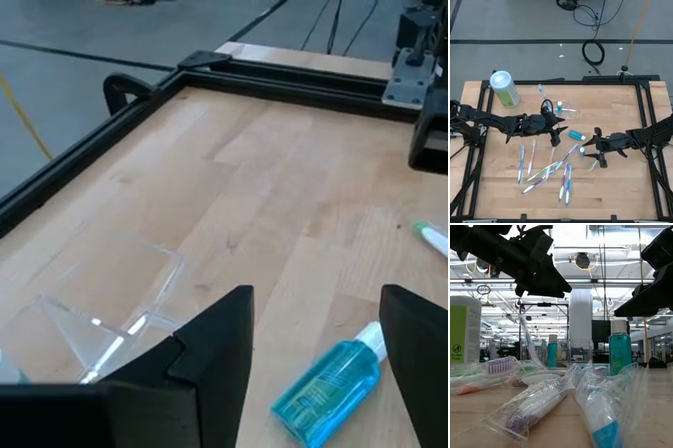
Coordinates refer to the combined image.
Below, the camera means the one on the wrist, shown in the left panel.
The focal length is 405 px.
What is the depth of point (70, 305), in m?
0.307
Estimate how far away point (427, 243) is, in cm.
34.8
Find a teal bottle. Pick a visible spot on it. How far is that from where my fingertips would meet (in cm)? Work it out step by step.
Where the fingertips would meet: pixel (315, 298), depth ≈ 11.0 cm
Teal bottle: pixel (327, 382), depth ≈ 24.0 cm
Forward = object depth - fingertip depth = 24.0 - 11.0 = 13.0 cm
Right of the fingertips ≈ 1.9 cm
Down from the fingertips ≈ 7.3 cm
Straight-line distance = sqrt(forward^2 + right^2 + down^2) = sqrt(13.0^2 + 1.9^2 + 7.3^2) = 15.0 cm
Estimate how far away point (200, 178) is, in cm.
42.0
